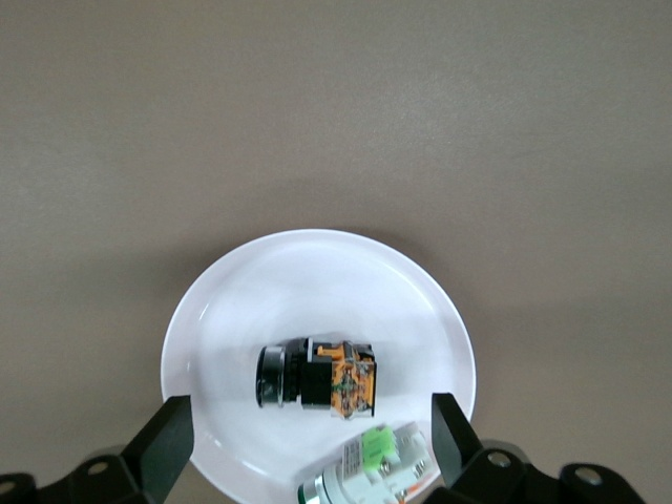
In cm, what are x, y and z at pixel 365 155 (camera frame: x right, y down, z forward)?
(1.6, -5.6, 23.4)

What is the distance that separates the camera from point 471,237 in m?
0.239

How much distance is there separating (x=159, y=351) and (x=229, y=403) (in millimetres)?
56

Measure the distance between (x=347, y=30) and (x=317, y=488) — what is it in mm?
265

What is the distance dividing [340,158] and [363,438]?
0.171 meters

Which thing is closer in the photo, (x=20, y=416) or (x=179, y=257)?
(x=179, y=257)

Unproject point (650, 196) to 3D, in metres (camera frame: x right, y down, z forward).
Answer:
(0.180, -0.033, 0.232)

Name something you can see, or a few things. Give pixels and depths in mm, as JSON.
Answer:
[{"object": "plate", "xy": [263, 295], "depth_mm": 245}, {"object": "green-and-silver component", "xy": [373, 466], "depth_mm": 228}, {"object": "switch", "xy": [314, 378], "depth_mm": 221}]

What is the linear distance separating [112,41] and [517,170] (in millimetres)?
242

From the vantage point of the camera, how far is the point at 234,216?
24.3 cm

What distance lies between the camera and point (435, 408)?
141 millimetres

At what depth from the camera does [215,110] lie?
233 millimetres

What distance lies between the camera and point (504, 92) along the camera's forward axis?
0.740 feet

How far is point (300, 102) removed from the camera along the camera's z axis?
231 mm

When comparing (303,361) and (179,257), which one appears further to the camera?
(179,257)

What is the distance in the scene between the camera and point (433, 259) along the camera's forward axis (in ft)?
0.796

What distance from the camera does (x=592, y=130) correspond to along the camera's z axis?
0.227m

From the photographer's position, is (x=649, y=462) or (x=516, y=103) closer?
(x=516, y=103)
